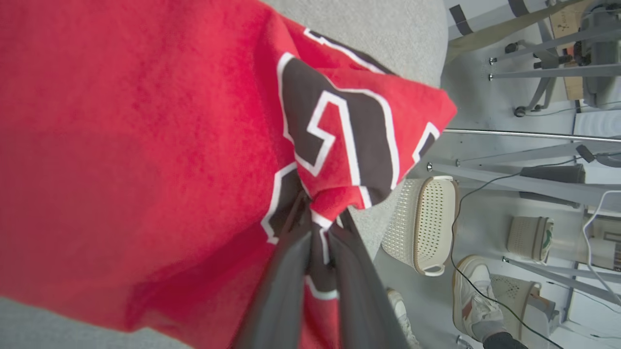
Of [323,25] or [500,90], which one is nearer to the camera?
[323,25]

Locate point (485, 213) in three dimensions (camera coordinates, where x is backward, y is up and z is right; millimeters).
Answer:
(-1309, -223, 985)

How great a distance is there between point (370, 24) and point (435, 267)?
848 mm

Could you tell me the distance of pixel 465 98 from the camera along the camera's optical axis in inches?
46.62

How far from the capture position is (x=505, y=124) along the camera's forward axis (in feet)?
4.78

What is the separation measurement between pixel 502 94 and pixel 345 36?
1715mm

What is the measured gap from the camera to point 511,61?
4.725ft

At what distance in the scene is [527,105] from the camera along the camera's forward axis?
162.8 centimetres

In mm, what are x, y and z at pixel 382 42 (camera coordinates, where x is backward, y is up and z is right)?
(-219, 121, 68)

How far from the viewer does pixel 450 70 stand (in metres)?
1.09

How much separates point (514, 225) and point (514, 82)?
0.92m

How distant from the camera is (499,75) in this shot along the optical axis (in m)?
1.36

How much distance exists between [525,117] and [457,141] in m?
0.92

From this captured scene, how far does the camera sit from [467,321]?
3.101 feet

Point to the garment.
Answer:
[122,145]

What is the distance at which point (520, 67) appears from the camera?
4.973 feet

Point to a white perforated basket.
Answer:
(427, 218)
